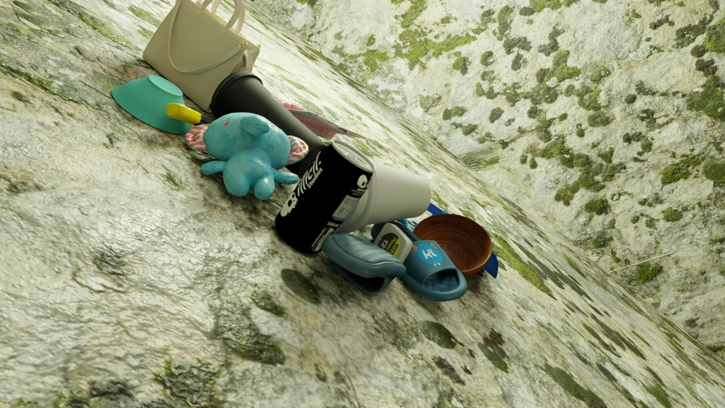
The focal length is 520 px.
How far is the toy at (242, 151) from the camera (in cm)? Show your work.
Opposite edges: (192, 146), (306, 146)
Real size across the line of sight ≈ 16.4 cm
Size in the image = 306 − 192 = 114 px
Depth = focal length × real size ÷ size in the image = 520 × 16.4 ÷ 114 = 74.8 cm
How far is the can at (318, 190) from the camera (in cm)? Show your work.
Opposite edges: (357, 150), (289, 246)
Real size across the line of sight ≈ 16.0 cm
Size in the image = √((357 − 289)² + (246 − 150)²) = 118 px
Depth = focal length × real size ÷ size in the image = 520 × 16.0 ÷ 118 = 70.5 cm
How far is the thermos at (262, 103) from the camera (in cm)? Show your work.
Opposite edges: (218, 85), (317, 155)
Real size across the line of sight ≈ 20.9 cm
Size in the image = √((317 − 218)² + (155 − 85)²) = 121 px
Depth = focal length × real size ÷ size in the image = 520 × 20.9 ÷ 121 = 89.8 cm
